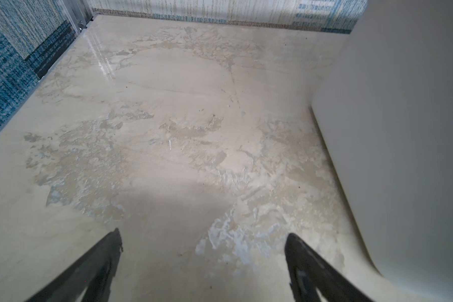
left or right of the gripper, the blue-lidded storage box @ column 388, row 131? right
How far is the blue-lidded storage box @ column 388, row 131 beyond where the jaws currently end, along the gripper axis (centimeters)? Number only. 4.7
